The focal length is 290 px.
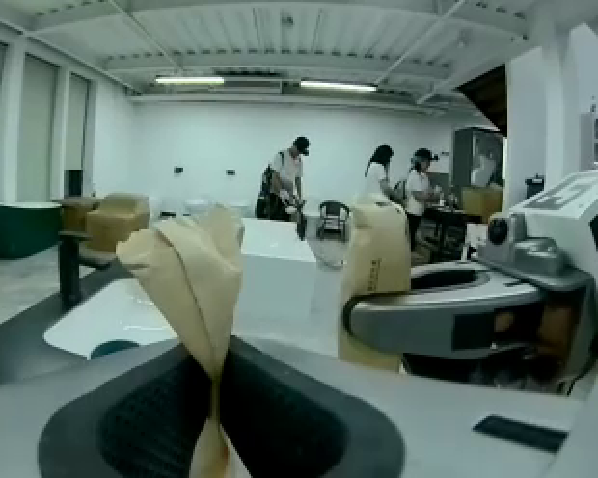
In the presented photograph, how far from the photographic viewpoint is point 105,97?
4.160 metres

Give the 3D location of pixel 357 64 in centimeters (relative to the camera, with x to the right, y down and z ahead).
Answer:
(107.6, -274.3, 433.2)

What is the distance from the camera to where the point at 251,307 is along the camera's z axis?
88.98 inches

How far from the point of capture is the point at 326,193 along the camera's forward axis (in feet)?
19.134

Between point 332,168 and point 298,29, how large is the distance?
2751 millimetres

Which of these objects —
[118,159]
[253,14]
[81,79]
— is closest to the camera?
[253,14]

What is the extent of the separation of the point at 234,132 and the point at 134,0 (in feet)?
10.027

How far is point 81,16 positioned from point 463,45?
4988 mm

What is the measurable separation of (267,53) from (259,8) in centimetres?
138.7

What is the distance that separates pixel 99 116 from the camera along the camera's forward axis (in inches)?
161.31

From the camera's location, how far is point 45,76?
9.367ft

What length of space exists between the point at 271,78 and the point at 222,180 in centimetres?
213.2

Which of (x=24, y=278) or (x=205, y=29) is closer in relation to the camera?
(x=24, y=278)

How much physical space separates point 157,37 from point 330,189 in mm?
4130

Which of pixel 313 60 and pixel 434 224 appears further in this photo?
pixel 434 224

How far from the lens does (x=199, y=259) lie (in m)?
0.084

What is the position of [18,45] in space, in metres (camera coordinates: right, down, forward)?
(-3.477, -2.504, 2.092)

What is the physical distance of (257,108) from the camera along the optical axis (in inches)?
202.05

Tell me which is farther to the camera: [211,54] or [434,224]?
[434,224]

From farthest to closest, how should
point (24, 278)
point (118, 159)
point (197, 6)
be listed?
point (118, 159)
point (197, 6)
point (24, 278)

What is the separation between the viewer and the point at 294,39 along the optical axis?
3.727 m

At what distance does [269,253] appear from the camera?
225.1cm

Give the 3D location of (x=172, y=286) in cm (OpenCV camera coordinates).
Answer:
(-3.6, 1.5, 8.1)
